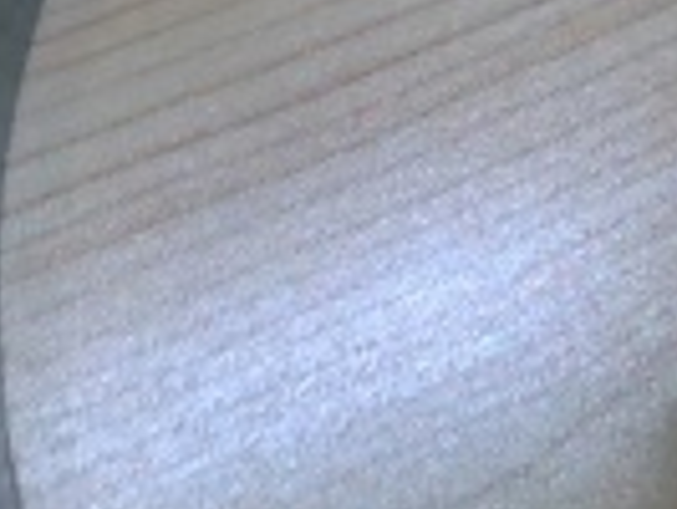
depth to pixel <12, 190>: 0.108 m
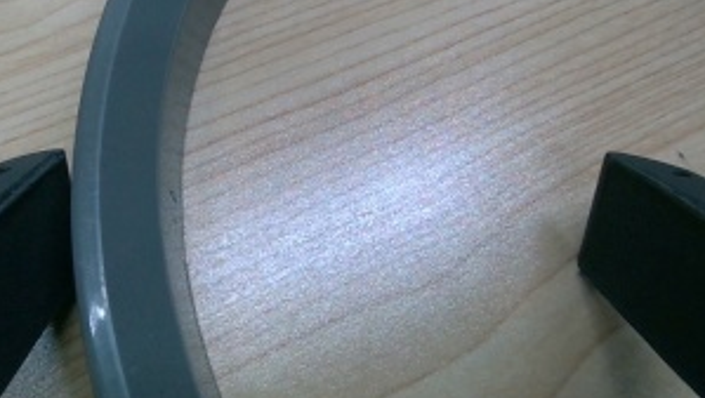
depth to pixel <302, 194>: 0.101 m
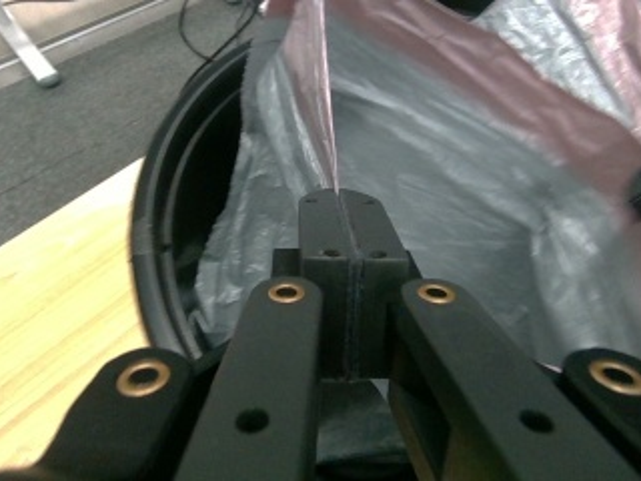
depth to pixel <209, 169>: 0.206 m
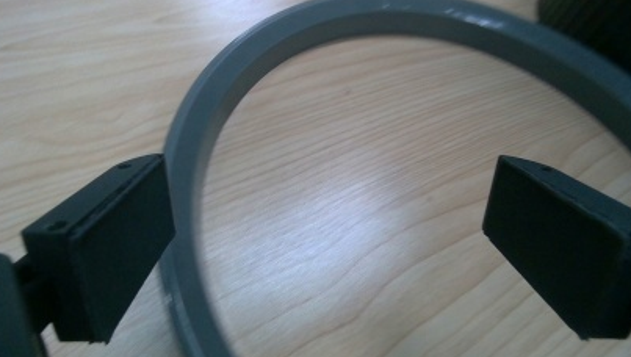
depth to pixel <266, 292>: 0.128 m
